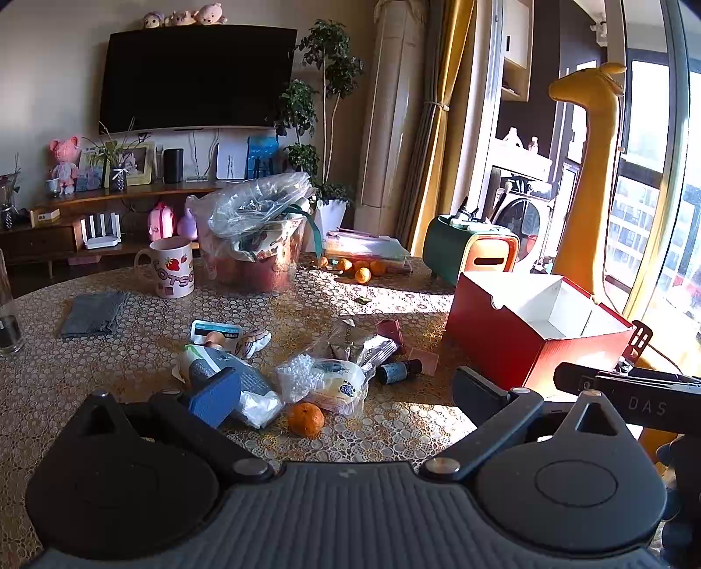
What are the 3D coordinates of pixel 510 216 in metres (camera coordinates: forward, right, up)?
(1.893, 1.053, 0.489)

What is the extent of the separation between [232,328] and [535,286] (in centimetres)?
53.8

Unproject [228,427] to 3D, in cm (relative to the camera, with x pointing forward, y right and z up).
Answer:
(30.8, -12.5, -14.3)

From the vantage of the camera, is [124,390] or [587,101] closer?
[124,390]

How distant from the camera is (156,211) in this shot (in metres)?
1.544

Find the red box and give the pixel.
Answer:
(539, 333)

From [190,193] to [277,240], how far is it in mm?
1359

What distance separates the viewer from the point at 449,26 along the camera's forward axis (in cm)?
128.6

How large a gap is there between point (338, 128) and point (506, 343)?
5.881 feet

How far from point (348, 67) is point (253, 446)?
6.287 feet

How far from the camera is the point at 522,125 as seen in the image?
79.81 inches

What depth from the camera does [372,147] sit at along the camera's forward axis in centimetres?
180.1

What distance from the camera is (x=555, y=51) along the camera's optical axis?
1.589 m

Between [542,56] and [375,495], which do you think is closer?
[375,495]

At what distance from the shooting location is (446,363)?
1.509 feet

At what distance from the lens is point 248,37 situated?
1426mm

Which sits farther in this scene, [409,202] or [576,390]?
[409,202]

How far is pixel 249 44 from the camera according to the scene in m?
1.448
